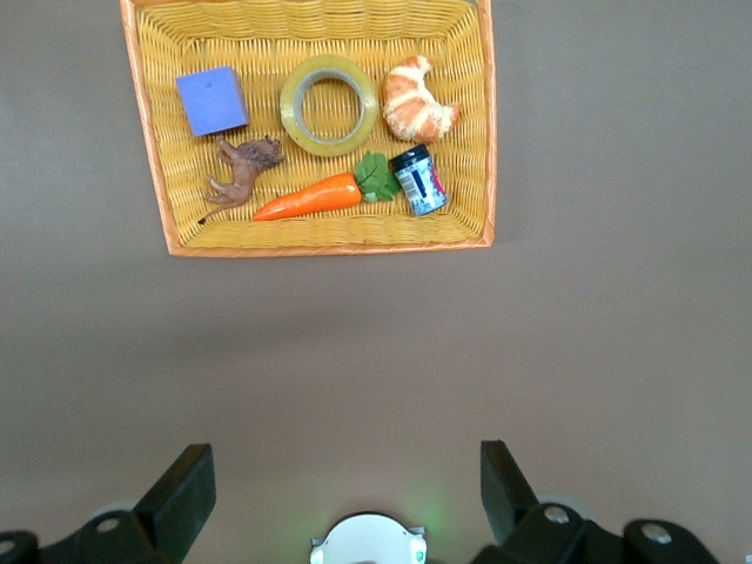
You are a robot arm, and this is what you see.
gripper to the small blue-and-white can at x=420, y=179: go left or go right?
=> right
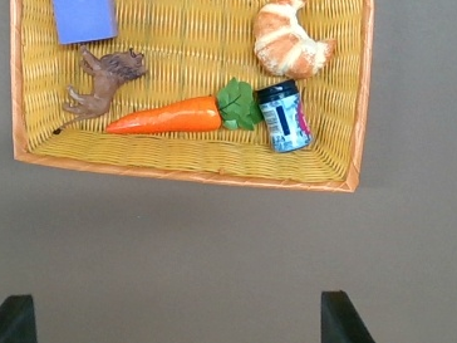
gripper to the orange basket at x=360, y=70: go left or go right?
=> right
